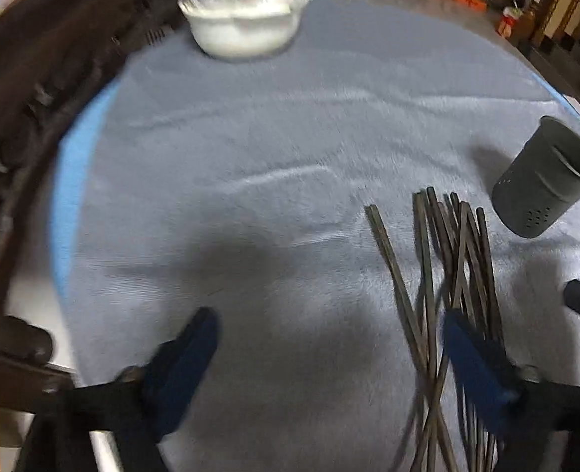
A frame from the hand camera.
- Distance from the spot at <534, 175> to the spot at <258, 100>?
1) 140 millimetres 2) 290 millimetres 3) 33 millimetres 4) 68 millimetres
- 2)
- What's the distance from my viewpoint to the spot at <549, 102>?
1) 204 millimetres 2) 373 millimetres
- 2)
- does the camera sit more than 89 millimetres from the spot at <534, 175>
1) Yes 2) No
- 1)
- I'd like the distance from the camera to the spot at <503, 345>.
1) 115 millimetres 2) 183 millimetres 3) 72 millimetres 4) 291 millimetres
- 2)
